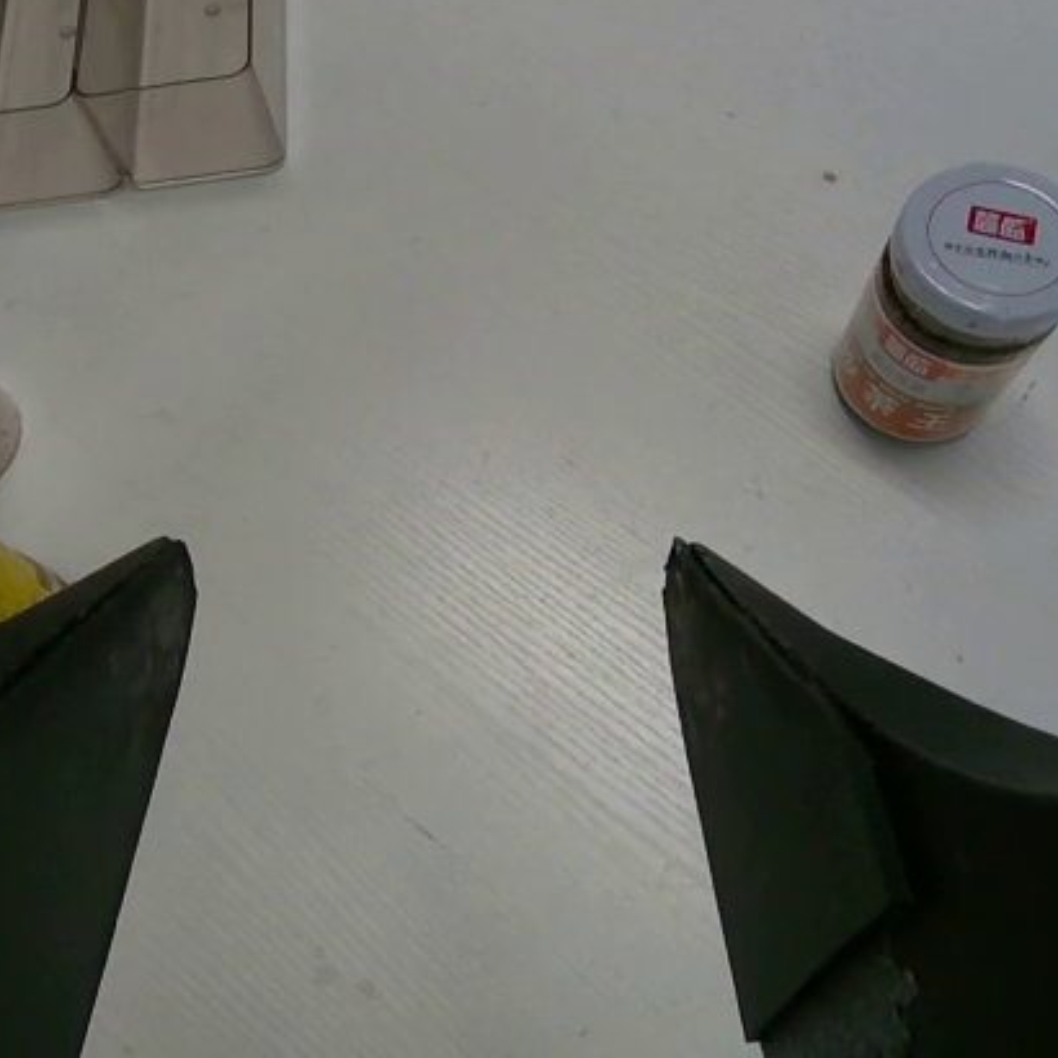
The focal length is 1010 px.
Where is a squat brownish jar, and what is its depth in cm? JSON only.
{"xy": [994, 251], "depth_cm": 31.5}
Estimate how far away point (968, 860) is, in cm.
6.1
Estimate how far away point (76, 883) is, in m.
0.105
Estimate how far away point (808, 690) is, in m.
0.090
